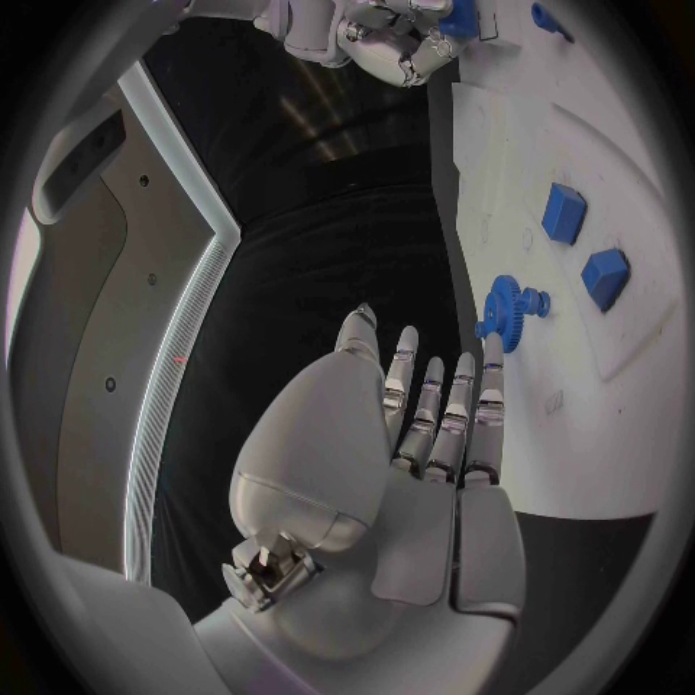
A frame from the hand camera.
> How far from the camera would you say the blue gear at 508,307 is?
approximately 11.0 centimeters
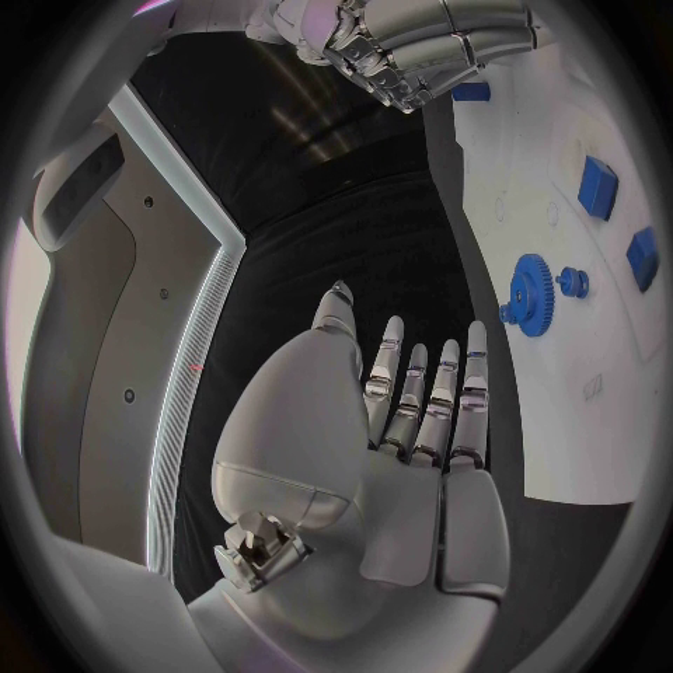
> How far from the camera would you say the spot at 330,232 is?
approximately 96.6 centimeters
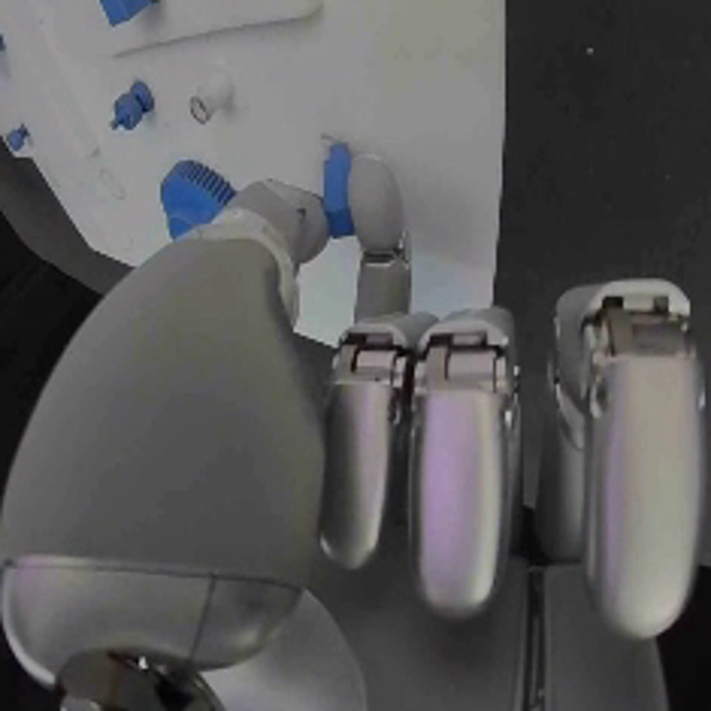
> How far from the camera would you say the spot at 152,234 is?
approximately 24.0 centimeters
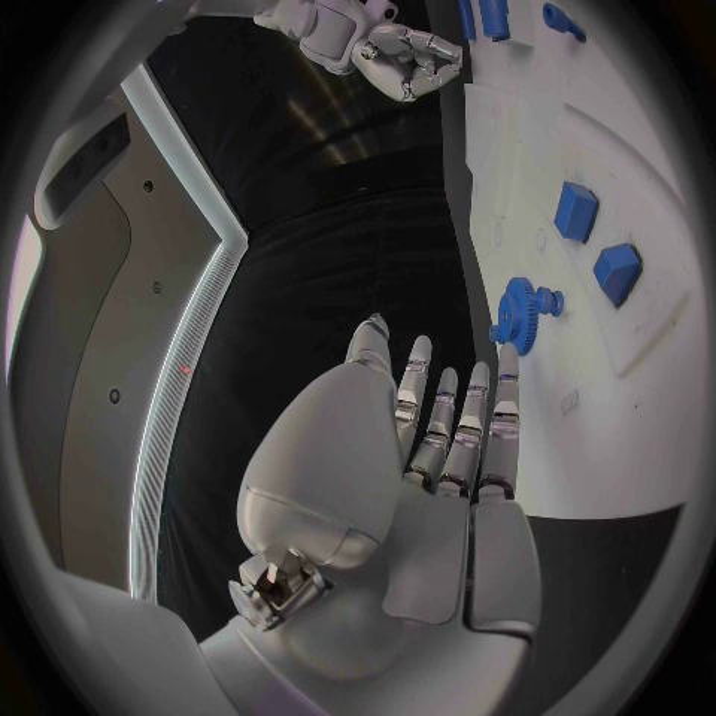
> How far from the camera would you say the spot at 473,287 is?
approximately 30.0 centimeters
